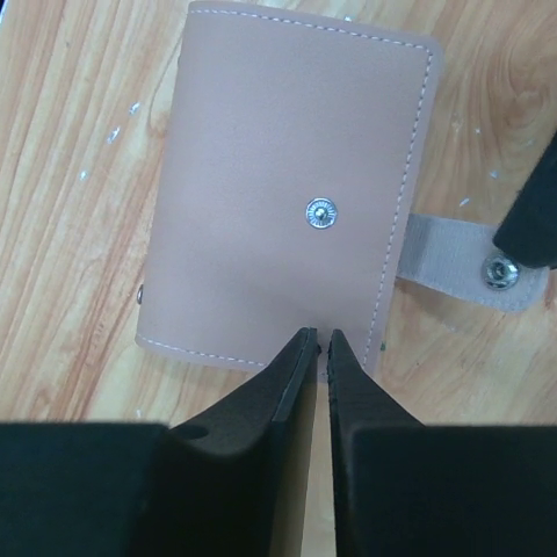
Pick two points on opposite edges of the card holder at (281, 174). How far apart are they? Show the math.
True span ≈ 7.3 cm
Edge pixels: (162, 173), (408, 215)
Span in pixels = sqrt((408 - 162)^2 + (215 - 173)^2) = 250 px
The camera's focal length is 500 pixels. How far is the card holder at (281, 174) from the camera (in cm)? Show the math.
Distance = focal length * true span / span in pixels = 500 * 7.3 / 250 = 14.6 cm
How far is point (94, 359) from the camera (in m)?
0.172
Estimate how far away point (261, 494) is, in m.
0.068
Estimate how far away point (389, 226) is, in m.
0.143
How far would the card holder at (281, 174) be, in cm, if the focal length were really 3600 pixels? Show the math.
Distance = focal length * true span / span in pixels = 3600 * 7.3 / 250 = 105.1 cm
